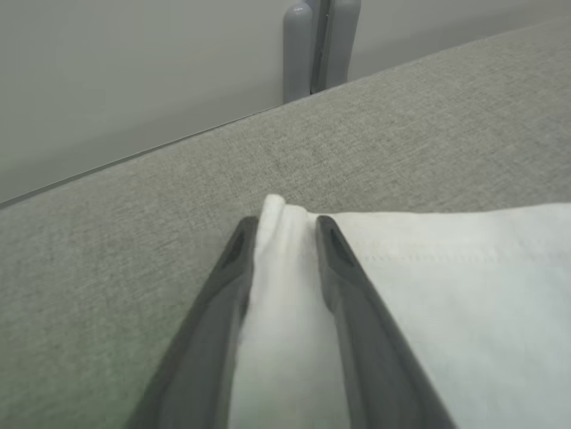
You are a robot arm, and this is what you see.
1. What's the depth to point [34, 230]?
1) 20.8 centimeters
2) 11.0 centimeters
2) 11.0 centimeters
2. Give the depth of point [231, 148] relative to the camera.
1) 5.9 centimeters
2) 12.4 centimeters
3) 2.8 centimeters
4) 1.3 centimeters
2) 12.4 centimeters
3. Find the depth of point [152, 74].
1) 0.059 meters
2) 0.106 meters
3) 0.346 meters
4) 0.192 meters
3) 0.346 meters
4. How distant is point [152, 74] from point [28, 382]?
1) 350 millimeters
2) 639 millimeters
1) 350 millimeters
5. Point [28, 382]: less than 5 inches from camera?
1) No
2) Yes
2) Yes
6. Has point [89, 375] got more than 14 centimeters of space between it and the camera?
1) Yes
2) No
2) No
